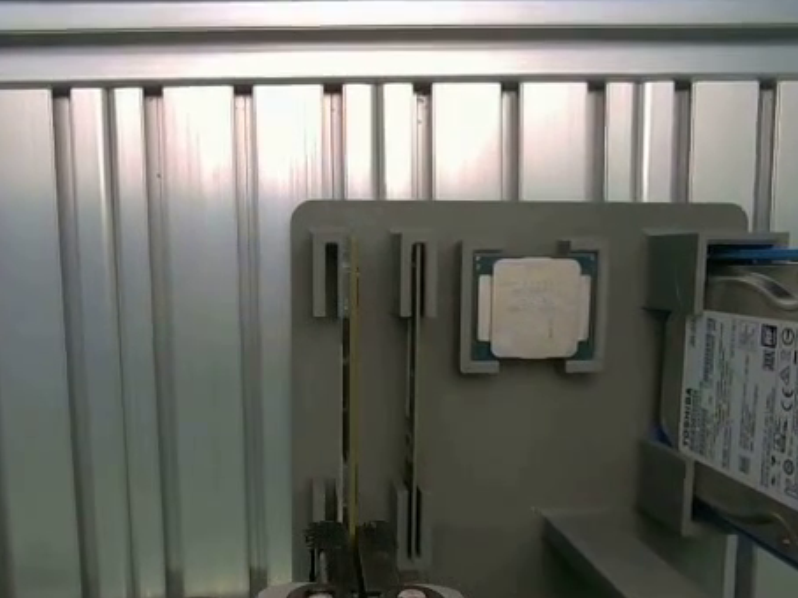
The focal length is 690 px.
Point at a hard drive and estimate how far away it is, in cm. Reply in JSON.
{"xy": [770, 393], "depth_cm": 23.9}
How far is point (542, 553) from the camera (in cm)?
32.3
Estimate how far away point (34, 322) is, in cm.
31.2
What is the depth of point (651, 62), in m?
0.311
